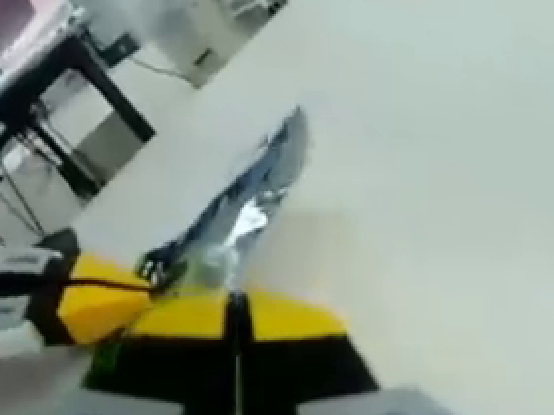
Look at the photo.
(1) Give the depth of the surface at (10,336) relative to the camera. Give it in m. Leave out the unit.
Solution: 0.182
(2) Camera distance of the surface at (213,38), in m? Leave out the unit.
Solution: 3.547
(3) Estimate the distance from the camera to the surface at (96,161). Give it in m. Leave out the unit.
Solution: 1.797
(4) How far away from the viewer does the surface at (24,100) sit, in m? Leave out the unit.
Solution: 0.530
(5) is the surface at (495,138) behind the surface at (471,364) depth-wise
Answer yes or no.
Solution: yes
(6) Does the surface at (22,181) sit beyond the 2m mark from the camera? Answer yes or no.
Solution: no
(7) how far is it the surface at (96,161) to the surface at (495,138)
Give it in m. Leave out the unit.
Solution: 1.894
